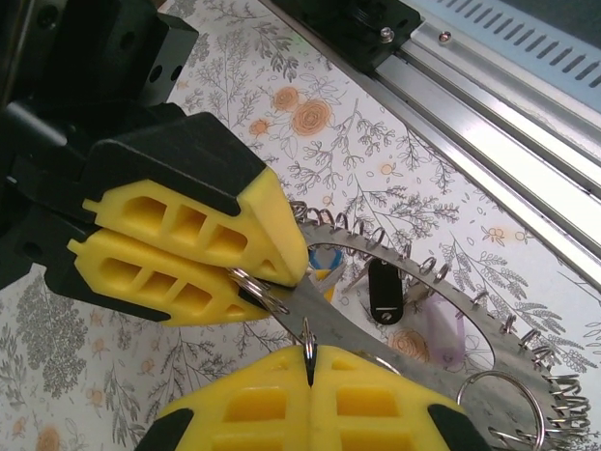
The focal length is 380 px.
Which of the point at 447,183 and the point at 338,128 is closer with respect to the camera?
the point at 447,183

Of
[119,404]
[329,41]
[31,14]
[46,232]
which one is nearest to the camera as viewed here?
[31,14]

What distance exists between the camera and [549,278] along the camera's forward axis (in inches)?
9.17

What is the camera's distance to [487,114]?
0.948 ft

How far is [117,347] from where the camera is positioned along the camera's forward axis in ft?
1.169

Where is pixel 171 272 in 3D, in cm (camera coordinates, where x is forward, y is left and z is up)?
(11.3, 3.9, -1.4)

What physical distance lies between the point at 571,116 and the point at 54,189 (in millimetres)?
309

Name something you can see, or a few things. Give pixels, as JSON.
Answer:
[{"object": "large flat grey metal keyring", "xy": [406, 360]}]

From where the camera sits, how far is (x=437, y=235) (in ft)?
0.887

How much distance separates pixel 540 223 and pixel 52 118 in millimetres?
270

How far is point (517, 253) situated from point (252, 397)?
0.759 ft

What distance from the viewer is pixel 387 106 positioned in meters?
0.326

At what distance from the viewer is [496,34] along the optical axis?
0.305m

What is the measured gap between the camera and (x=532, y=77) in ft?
0.921

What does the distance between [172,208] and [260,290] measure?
1.50 inches

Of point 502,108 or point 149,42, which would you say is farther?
point 502,108

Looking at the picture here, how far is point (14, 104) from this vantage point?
0.087 m

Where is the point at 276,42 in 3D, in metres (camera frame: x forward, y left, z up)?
(0.410, 0.026, 0.199)
